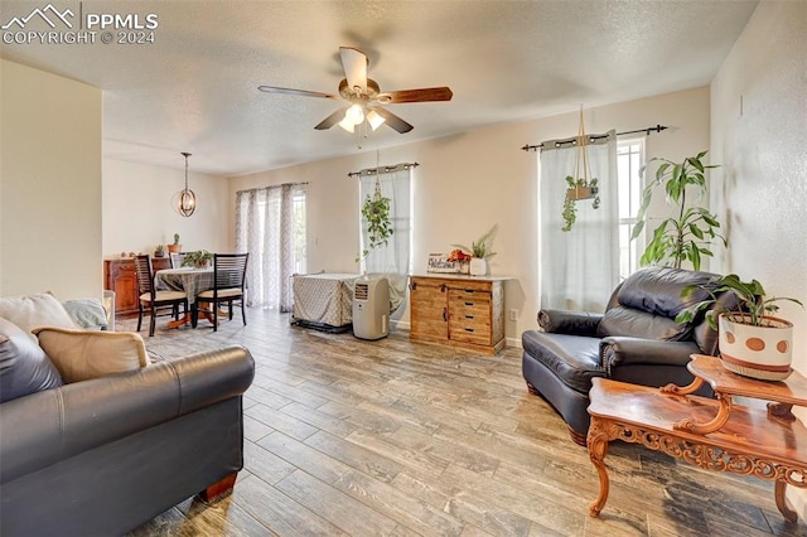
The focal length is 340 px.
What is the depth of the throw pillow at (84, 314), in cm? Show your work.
Edges: (64, 309), (106, 309)
Physical size: about 31.5 cm
Size in pixels = 106 - 64 = 42 px
Distance from the camera = focal length * physical size / size in pixels = 340 * 31.5 / 42 = 255.0 cm
